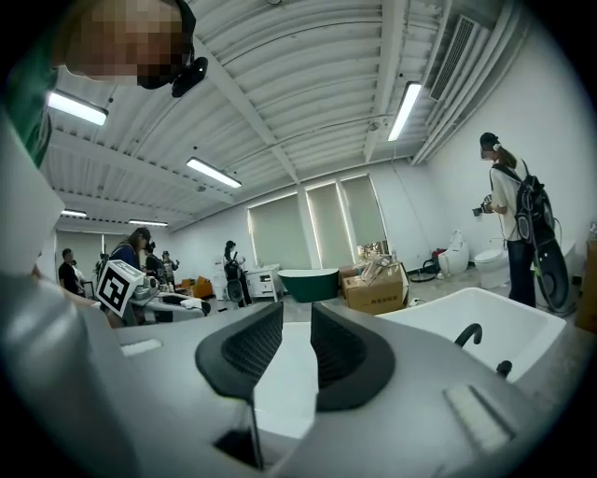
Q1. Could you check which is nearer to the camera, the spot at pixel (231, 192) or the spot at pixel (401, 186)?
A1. The spot at pixel (401, 186).

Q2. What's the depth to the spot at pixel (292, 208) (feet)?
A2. About 12 feet.

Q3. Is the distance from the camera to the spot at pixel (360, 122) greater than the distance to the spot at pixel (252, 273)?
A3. No.

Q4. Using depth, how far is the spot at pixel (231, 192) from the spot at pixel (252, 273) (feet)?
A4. About 7 feet.

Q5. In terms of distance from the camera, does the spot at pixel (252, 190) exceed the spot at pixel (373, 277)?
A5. Yes.

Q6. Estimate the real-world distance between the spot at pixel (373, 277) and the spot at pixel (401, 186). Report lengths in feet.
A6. About 9 feet.

